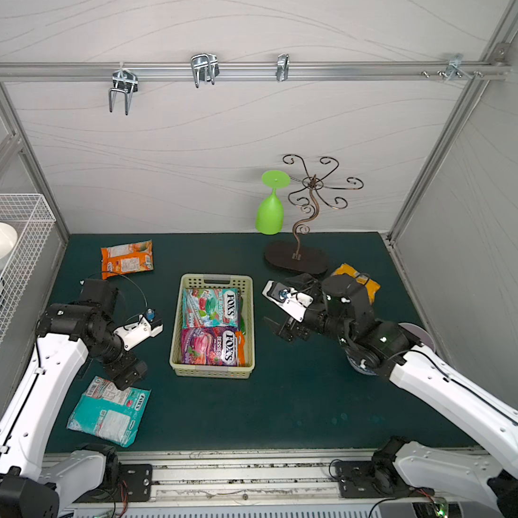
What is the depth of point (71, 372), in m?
0.490
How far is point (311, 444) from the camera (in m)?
0.809
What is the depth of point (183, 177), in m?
1.109
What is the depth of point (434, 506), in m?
0.732
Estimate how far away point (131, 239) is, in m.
1.218
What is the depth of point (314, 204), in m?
0.984
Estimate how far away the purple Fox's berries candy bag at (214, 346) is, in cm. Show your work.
Edges: (214, 326), (214, 366)
True size ≈ 10.8 cm
Size in the image = 366 - 326 = 40 px
Focal length ≈ 350 px
Distance = focal length × true size / size in the image = 350 × 10.8 / 40 = 94.5 cm
